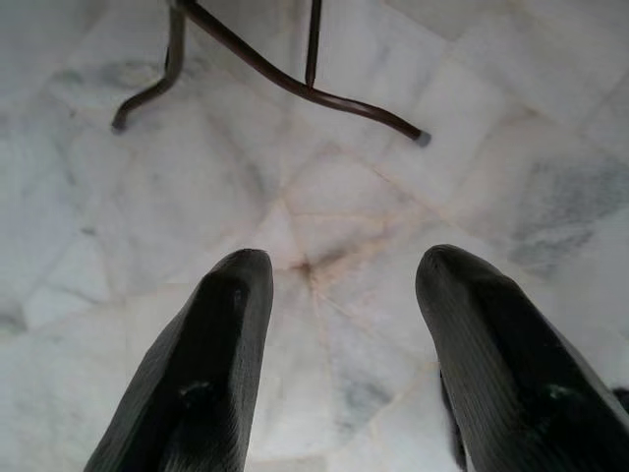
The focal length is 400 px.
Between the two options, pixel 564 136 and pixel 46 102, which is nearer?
pixel 564 136

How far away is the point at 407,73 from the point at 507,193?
1.024 feet

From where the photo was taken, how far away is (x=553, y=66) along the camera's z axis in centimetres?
81.1

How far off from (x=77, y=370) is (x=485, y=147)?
0.91 m

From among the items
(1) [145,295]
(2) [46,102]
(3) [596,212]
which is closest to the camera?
(3) [596,212]

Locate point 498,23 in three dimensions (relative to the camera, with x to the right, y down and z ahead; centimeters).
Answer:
(37.4, -44.4, 82.8)

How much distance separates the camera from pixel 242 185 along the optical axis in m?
0.81

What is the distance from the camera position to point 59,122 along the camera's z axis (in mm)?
901

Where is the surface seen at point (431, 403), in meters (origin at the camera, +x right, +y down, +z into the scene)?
(0.187, 0.275, 0.662)

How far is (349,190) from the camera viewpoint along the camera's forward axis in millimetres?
759

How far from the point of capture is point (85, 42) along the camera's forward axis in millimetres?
926

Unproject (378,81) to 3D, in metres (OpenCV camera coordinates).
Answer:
(0.122, -0.316, 0.811)

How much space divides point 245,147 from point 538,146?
0.57 meters

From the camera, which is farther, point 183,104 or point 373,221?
point 183,104

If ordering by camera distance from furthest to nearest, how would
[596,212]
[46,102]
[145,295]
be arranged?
[46,102] → [145,295] → [596,212]

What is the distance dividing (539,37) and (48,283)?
3.742 ft

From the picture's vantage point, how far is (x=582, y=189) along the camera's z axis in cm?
71.9

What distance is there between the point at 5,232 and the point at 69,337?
0.29 meters

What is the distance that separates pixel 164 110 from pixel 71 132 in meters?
0.22

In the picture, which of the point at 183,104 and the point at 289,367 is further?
the point at 183,104

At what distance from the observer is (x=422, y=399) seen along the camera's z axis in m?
0.67

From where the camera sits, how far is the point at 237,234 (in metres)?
0.79

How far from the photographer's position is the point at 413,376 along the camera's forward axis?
675mm
